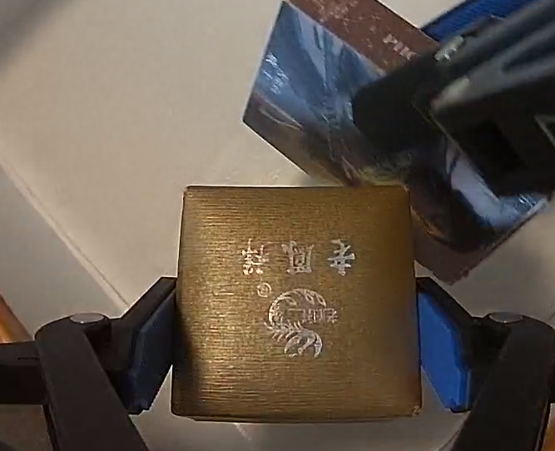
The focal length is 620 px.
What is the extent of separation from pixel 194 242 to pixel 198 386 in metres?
0.033

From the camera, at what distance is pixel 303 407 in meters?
0.130

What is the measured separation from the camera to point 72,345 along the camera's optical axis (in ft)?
0.310

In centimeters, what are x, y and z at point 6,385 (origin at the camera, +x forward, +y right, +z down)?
(9.2, -4.4, 2.7)

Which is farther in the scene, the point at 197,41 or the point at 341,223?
the point at 197,41

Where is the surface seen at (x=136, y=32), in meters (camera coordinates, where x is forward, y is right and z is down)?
(0.283, -0.068, -0.091)

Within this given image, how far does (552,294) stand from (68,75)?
0.238 meters

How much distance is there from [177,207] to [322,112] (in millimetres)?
106

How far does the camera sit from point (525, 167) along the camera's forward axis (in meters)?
0.095

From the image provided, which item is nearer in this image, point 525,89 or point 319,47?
point 525,89

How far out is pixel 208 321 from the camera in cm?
13.8

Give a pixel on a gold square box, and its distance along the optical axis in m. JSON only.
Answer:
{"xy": [294, 303], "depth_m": 0.137}

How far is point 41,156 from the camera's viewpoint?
10.84 inches

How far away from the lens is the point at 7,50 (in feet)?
0.959

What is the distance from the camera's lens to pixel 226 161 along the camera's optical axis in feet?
0.857

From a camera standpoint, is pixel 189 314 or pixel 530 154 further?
pixel 189 314

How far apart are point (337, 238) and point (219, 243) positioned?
27 millimetres

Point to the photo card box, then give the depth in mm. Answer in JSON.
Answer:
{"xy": [299, 86], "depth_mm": 173}

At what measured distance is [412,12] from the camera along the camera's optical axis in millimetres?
264
